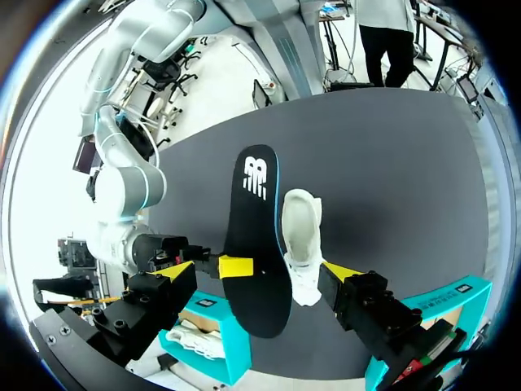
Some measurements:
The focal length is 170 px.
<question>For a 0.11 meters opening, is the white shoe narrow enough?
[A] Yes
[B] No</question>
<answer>A</answer>
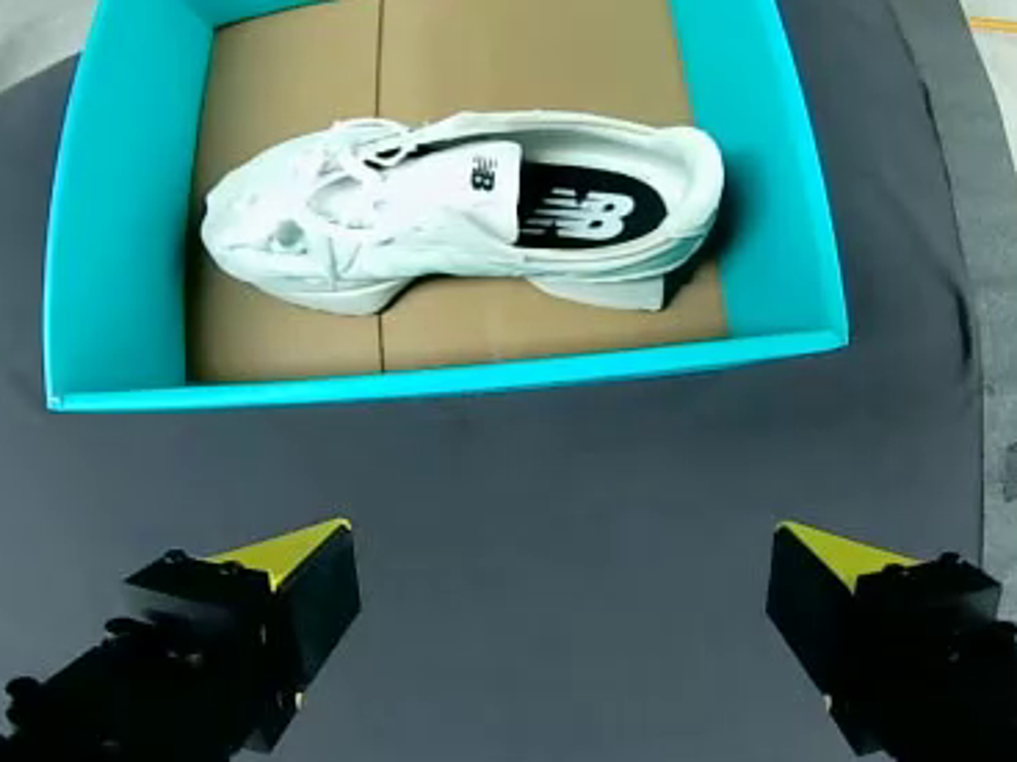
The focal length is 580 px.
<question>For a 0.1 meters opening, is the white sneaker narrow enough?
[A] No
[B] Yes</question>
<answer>B</answer>
